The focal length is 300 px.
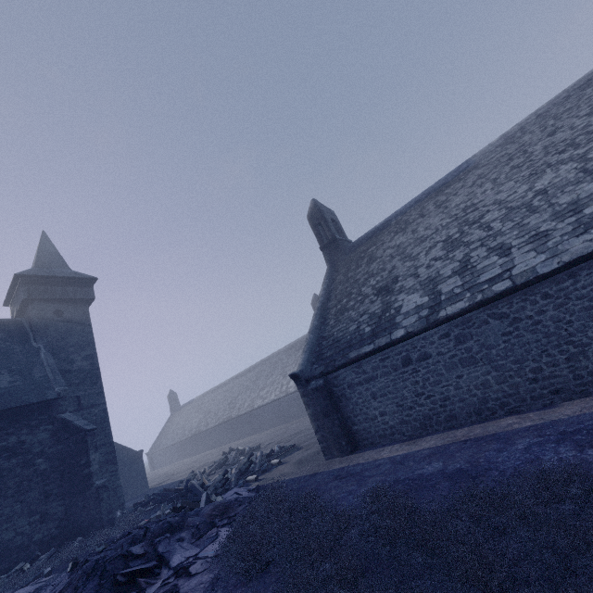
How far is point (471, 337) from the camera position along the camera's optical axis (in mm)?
8117

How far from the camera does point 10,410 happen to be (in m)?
14.0

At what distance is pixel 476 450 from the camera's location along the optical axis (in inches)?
250

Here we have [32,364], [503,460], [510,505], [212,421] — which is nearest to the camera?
[510,505]

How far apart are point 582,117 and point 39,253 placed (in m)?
29.8

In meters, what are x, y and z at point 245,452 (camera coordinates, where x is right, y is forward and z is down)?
(-3.67, 21.19, 11.16)

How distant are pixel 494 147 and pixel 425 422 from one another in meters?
12.0

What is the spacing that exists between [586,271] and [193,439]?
165 ft

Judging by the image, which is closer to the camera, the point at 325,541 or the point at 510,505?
the point at 510,505

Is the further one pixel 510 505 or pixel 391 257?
pixel 391 257

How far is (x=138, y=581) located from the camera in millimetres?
6348

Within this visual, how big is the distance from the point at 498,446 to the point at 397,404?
11.1 feet

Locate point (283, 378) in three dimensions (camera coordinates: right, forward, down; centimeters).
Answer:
(-153, 3622, 1002)

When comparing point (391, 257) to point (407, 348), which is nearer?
point (407, 348)

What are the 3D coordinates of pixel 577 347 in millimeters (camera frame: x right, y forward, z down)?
(6439, 6789, 1177)

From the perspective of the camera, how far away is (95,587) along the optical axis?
6340 mm

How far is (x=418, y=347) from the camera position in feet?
29.5

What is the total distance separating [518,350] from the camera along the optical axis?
24.5 feet

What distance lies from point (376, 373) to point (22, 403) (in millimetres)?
16305

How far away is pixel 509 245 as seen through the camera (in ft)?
27.5

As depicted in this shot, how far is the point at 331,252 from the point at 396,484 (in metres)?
12.8

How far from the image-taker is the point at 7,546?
1202cm

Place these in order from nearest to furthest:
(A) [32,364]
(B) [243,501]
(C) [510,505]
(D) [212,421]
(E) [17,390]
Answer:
(C) [510,505] → (B) [243,501] → (E) [17,390] → (A) [32,364] → (D) [212,421]
